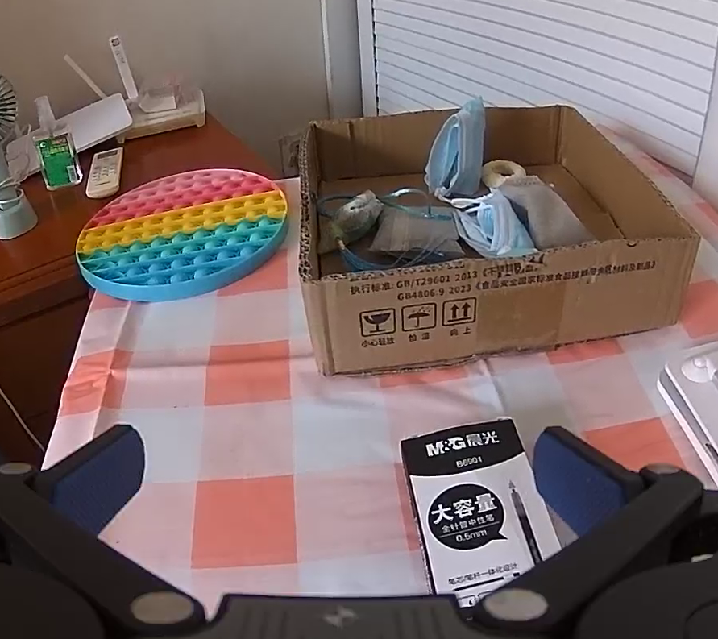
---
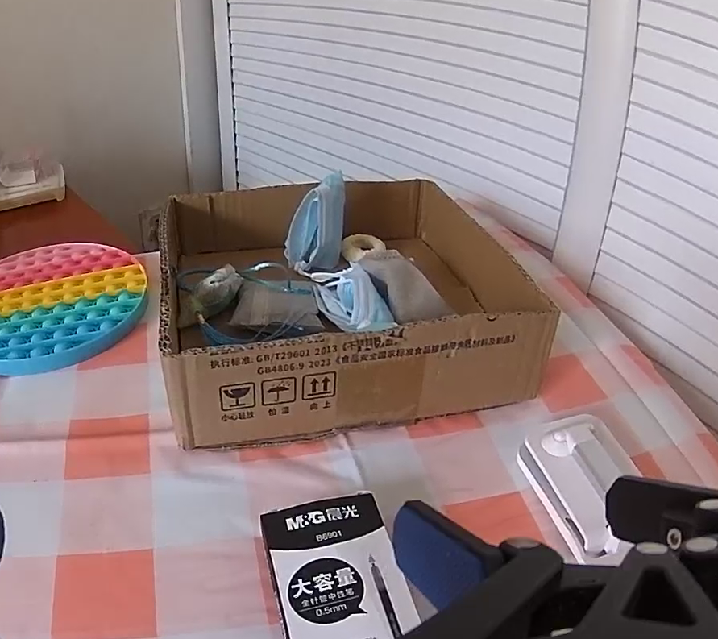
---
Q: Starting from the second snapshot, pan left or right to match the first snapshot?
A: left
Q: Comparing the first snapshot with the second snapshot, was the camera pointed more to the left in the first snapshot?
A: yes
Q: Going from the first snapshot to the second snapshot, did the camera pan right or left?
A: right
